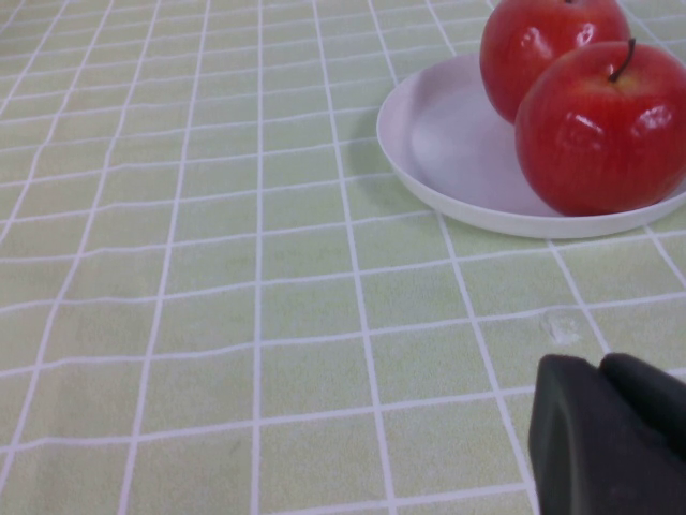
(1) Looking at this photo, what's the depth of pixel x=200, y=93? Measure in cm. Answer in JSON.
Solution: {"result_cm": 48.2}
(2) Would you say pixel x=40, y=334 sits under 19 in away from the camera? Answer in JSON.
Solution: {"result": true}
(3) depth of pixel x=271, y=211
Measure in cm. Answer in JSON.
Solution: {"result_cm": 36.4}
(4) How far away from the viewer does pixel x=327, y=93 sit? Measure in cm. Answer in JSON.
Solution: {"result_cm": 46.1}
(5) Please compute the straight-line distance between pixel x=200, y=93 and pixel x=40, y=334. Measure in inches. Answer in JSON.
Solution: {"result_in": 9.3}
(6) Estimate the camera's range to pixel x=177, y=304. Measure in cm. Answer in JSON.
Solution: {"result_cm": 31.7}
